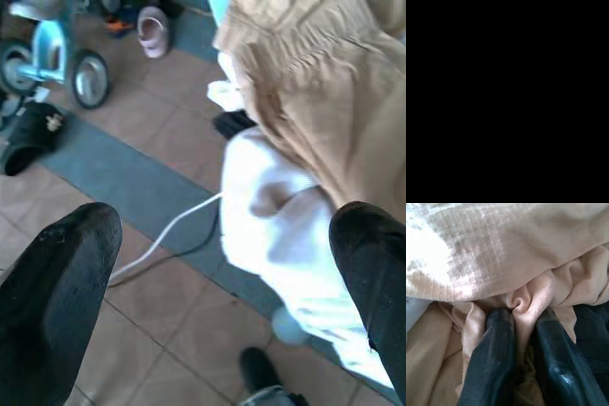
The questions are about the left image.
Question: Which is closest to the camera between the white cloth @ x=281, y=224 and the point at x=229, y=299?
Answer: The white cloth @ x=281, y=224.

Question: Which is closest to the camera between the point at x=232, y=63 and the point at x=122, y=273?
Answer: The point at x=232, y=63.

Question: Which is closest to the camera between the point at x=260, y=349 and the point at x=176, y=97?
Answer: The point at x=260, y=349.

Question: Which is closest to the camera between the point at x=141, y=298 and the point at x=365, y=287?
Answer: The point at x=365, y=287.

